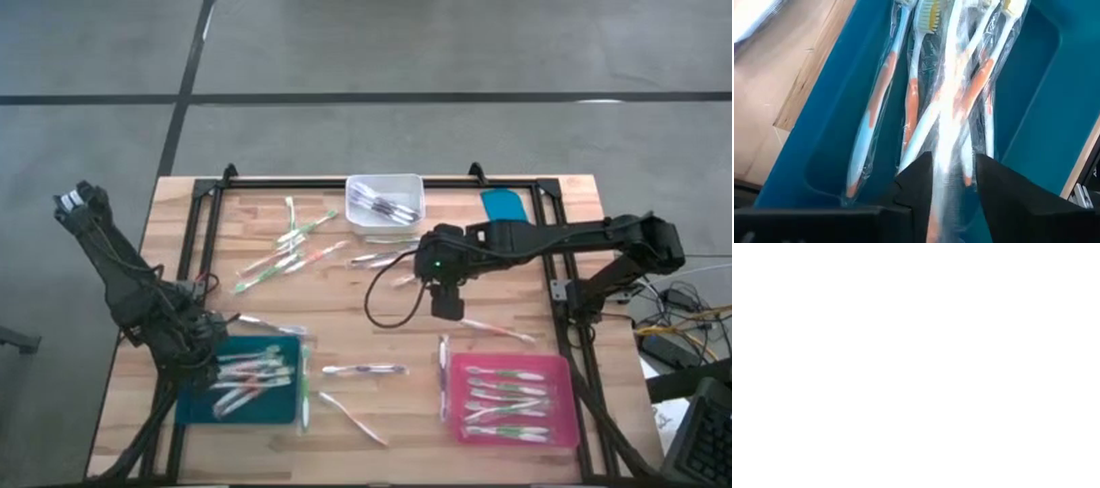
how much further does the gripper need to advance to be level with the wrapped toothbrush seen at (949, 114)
2.6 in.
